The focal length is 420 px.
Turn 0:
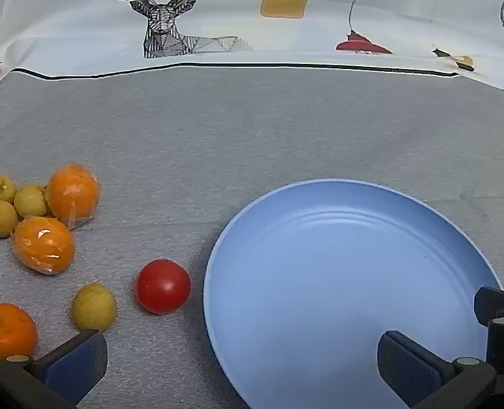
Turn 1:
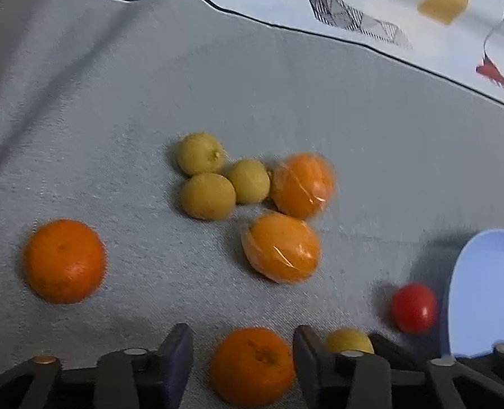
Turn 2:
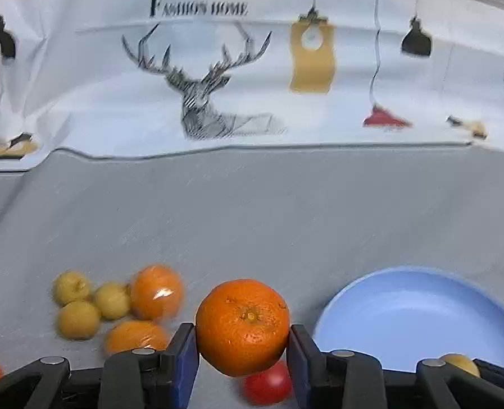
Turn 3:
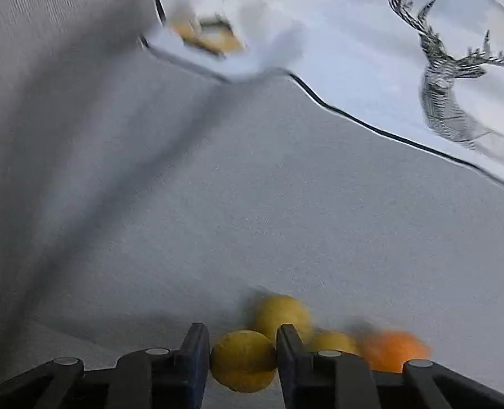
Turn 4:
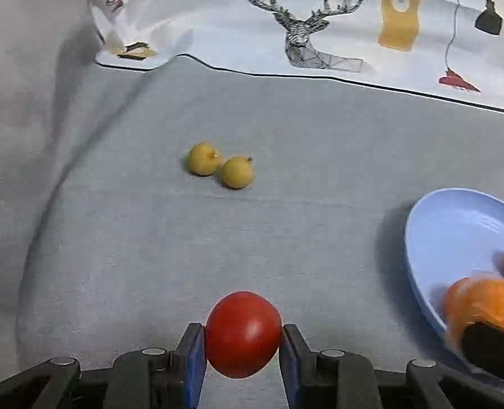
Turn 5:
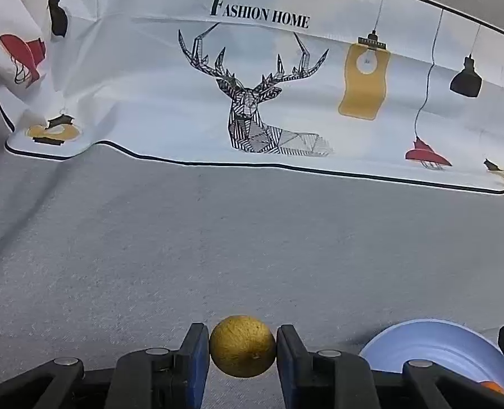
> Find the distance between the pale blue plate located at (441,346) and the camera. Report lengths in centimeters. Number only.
31.3
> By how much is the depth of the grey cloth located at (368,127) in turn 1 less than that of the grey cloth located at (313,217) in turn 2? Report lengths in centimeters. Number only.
6.2
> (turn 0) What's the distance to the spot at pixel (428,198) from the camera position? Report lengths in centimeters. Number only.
33.4
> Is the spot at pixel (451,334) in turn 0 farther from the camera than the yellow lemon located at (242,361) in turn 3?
yes
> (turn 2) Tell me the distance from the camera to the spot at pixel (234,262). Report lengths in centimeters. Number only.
33.7
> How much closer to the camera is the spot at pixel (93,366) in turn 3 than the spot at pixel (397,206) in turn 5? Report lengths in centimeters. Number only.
28.3
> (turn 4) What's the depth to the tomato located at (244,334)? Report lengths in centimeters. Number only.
13.8
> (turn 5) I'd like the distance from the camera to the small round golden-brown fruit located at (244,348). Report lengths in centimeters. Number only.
13.9
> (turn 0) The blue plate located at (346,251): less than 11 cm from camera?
no
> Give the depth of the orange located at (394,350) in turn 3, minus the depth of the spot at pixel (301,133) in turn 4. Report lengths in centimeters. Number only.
-23.5
